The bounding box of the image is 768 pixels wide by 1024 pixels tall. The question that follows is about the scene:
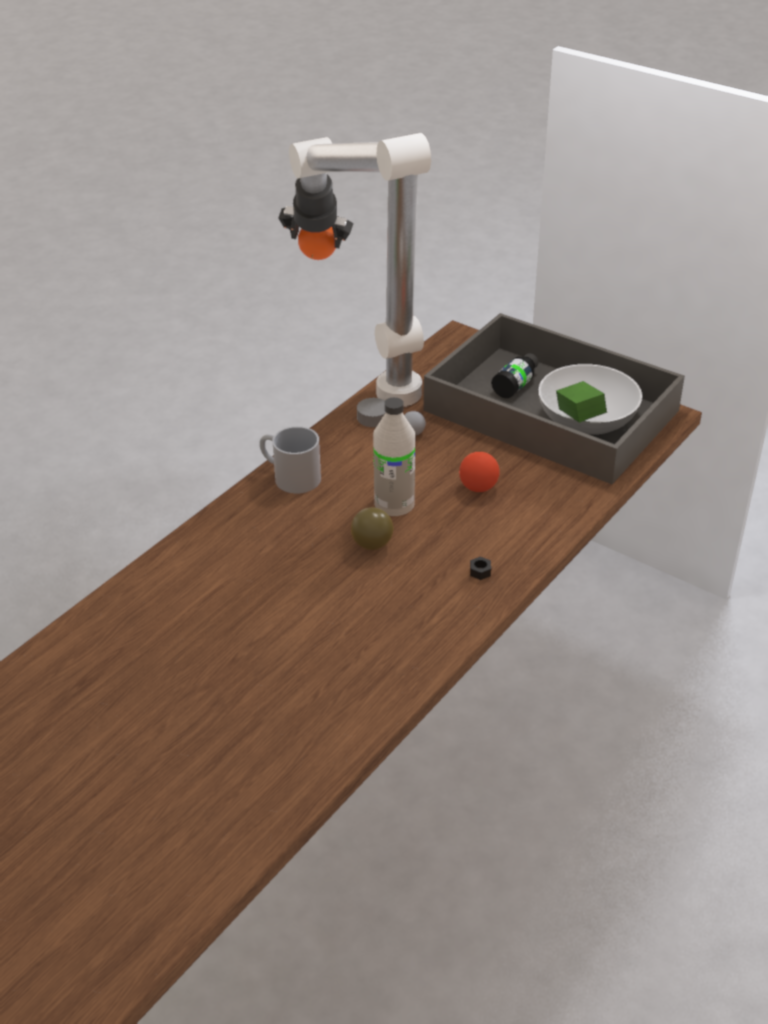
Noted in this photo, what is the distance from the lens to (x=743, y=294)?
8.370ft

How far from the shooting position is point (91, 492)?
10.918 feet

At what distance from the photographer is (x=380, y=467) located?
6.759 ft

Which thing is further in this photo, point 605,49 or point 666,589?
point 605,49

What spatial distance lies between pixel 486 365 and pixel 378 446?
49.0 centimetres

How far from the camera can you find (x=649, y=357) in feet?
9.087

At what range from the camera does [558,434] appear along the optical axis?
2.181m

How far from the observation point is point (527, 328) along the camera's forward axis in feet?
7.962

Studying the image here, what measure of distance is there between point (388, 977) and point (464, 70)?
4236 millimetres

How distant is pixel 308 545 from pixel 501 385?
0.525m

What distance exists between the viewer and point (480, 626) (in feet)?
6.283

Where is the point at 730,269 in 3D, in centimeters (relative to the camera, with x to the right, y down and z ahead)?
(67.9, -47.5, 254.0)

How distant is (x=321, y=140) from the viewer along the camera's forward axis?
236.3cm

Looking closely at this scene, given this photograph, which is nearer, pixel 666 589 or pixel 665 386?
pixel 665 386

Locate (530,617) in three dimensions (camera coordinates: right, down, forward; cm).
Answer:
(33.5, 24.1, 296.0)

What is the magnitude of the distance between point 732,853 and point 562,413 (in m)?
0.905
